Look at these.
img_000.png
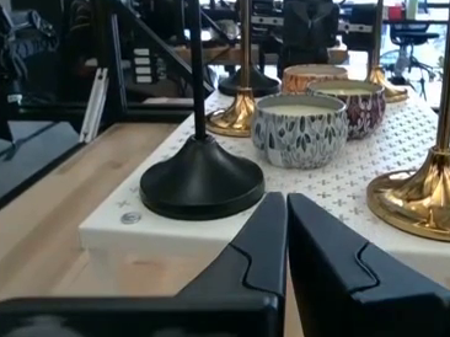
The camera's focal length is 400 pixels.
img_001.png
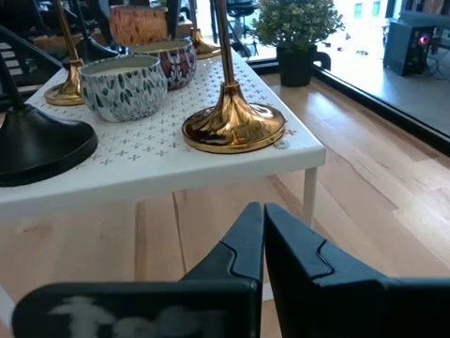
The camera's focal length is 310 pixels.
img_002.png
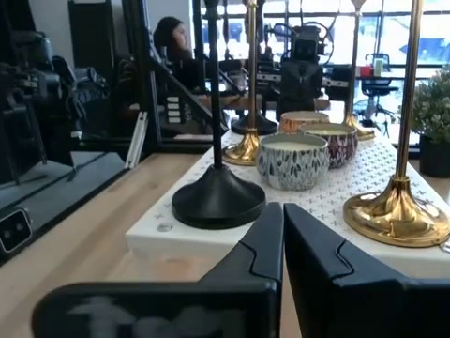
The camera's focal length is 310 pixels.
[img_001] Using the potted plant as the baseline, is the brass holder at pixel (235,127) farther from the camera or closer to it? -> Closer.
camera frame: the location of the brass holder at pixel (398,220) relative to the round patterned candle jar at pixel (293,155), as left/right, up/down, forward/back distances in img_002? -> Right by 5.7cm, down by 4.0cm, back by 4.7cm.
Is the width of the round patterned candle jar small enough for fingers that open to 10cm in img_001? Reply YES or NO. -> YES.
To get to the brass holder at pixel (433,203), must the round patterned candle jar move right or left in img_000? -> Right.
